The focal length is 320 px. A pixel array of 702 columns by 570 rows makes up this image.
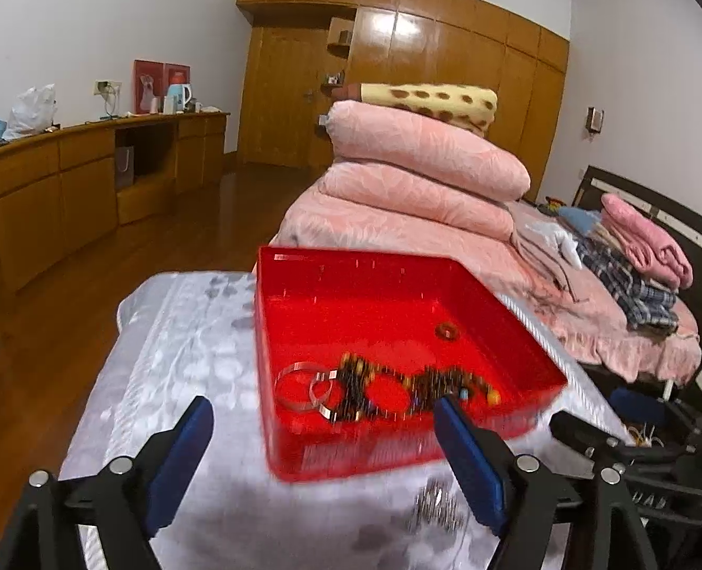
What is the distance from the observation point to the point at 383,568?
0.447ft

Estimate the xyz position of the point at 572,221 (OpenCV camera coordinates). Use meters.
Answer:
(1.442, -0.437, 1.708)

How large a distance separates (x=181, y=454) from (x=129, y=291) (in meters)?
1.28

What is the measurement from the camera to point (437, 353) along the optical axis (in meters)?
0.34

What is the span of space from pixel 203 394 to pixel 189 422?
15.9cm

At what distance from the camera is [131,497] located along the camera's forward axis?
0.05 metres

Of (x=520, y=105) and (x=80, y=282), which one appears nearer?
(x=80, y=282)

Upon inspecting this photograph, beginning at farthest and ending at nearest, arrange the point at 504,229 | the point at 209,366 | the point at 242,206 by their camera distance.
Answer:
the point at 242,206
the point at 504,229
the point at 209,366

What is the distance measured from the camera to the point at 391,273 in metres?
0.39

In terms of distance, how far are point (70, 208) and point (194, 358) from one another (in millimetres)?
1426

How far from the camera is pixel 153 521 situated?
0.163ft

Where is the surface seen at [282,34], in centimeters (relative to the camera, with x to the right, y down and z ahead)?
(-71.2, -298.5, 289.8)

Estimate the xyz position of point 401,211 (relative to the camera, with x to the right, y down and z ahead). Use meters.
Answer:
(0.154, -0.222, 0.957)

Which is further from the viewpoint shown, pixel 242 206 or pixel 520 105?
pixel 520 105

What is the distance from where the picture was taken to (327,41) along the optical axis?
2715 mm

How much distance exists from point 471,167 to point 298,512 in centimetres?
93.3

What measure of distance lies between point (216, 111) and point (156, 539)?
2801 mm

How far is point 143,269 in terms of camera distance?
3.973ft

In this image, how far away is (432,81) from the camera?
268.5 centimetres

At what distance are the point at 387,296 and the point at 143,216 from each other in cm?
179.0

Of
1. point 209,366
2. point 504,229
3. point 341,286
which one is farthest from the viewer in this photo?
point 504,229

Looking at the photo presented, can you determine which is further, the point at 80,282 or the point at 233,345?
the point at 80,282

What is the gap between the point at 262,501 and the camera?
163 millimetres
